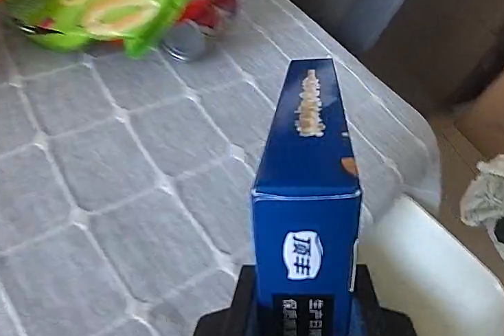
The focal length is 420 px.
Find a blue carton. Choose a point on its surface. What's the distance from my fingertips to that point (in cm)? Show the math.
Where the fingertips would meet: pixel (302, 283), depth ≈ 13.1 cm
Blue carton: pixel (307, 194), depth ≈ 8.8 cm
Ahead = object depth - fingertip depth = 8.8 - 13.1 = -4.3 cm
Right of the fingertips ≈ 0.1 cm
Down from the fingertips ≈ -3.0 cm
Straight-line distance = √(ahead² + right² + down²) = √((-4.3)² + 0.1² + (-3.0)²) = 5.2 cm
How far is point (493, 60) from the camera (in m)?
1.128
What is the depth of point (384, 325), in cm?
9.1
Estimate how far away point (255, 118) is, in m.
0.383
